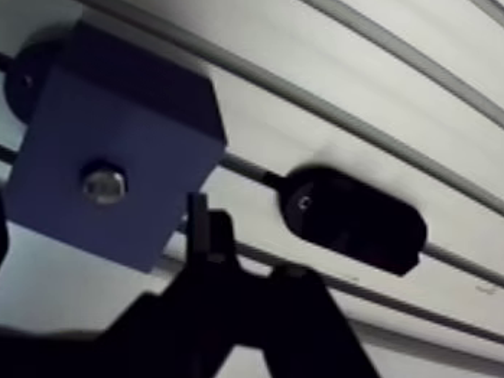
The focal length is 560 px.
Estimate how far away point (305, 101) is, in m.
0.298
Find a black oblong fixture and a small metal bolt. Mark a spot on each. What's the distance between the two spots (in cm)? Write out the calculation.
Black oblong fixture: pixel (344, 215), depth ≈ 31.1 cm
Small metal bolt: pixel (104, 181), depth ≈ 22.1 cm
Gap across the image ≈ 12.5 cm
Depth gap = 31.1 - 22.1 = 9.0 cm
Distance = sqrt(gap across the image^2 + depth gap^2) = sqrt(12.5^2 + 9.0^2) = 15.4 cm
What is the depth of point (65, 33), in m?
0.264
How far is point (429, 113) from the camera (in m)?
0.296
